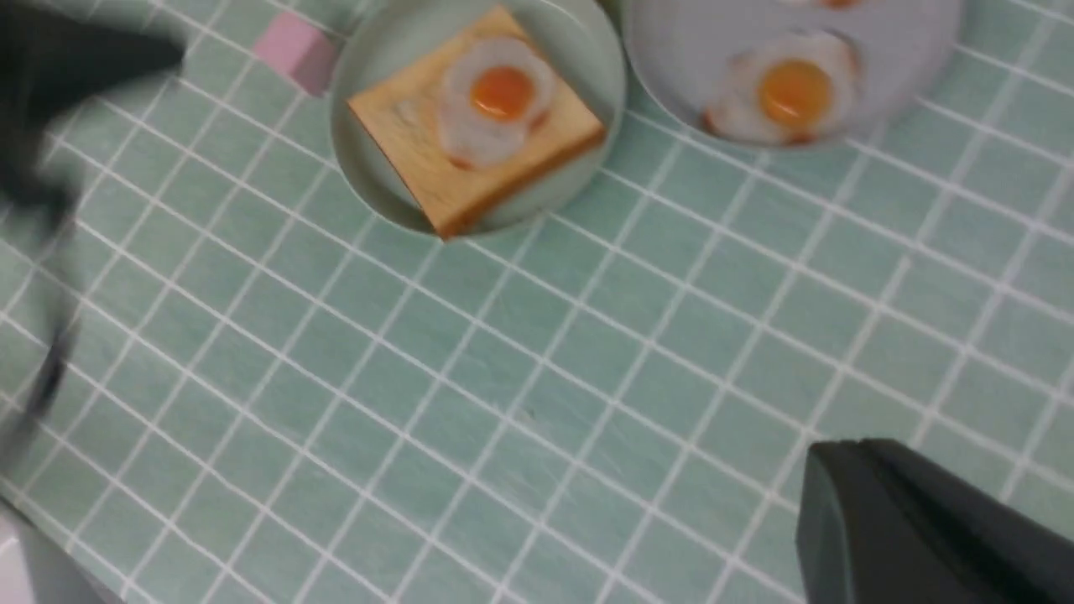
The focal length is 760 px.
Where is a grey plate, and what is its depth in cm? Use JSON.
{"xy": [684, 34], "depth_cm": 47.2}
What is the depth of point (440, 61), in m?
0.47
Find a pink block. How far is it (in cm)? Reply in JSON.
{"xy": [296, 49], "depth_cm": 48.3}
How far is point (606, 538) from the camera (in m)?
0.41
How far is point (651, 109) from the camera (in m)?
0.47
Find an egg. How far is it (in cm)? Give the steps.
Pixel: (497, 85)
Edges: (443, 149), (537, 55)
Size in the image = √((537 - 443)² + (149 - 55)²) = 133 px
Physical size ≈ 8.1 cm
Depth = focal length × physical size / size in the image = 760 × 8.1 / 133 = 46.3 cm
